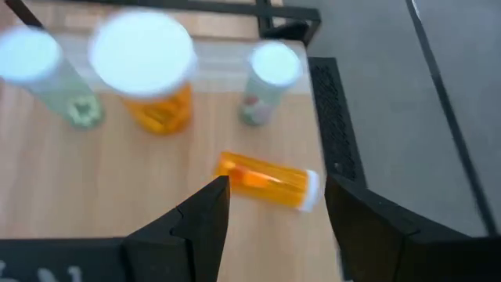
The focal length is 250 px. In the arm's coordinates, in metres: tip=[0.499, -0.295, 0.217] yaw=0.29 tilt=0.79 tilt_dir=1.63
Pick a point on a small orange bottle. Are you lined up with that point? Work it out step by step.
Small orange bottle: at (266, 179)
Going straight down, the gripper lands at: (250, 206)
Offset right in the image ≈ 0.011 m
Offset up in the image ≈ 0.018 m
Image right, in the arm's axes = (cos(yaw), sin(yaw)) = (cos(0.29), sin(0.29)) = (0.958, 0.286)
Image up, in the arm's axes = (-sin(yaw), cos(yaw)) = (-0.286, 0.958)
Move = offset right × image right + offset up × image up = 0.011 × (0.958, 0.286) + 0.018 × (-0.286, 0.958) = (0.005, 0.020) m
Target = tip + move = (0.499, -0.295) + (0.005, 0.020) = (0.504, -0.275) m
Length of the move = √(0.005² + 0.020²) = 0.021 m
Lined up (within 0.02 m)? 0.021 ≥ 0.02, so no
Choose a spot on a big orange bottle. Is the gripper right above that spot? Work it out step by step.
Big orange bottle: at (149, 74)
Going straight down, the gripper lands at: (250, 206)
Offset right in the image ≈ -0.058 m
Offset up in the image ≈ 0.042 m
Image right, in the arm's axes = (cos(yaw), sin(yaw)) = (cos(0.29), sin(0.29)) = (0.958, 0.286)
Image up, in the arm's axes = (-sin(yaw), cos(yaw)) = (-0.286, 0.958)
Move = offset right × image right + offset up × image up = -0.058 × (0.958, 0.286) + 0.042 × (-0.286, 0.958) = (-0.068, 0.024) m
Target = tip + move = (0.499, -0.295) + (-0.068, 0.024) = (0.431, -0.271) m
Length of the move = √((-0.068)² + 0.024²) = 0.072 m
Lined up (within 0.02 m)? 0.072 ≥ 0.02, so no
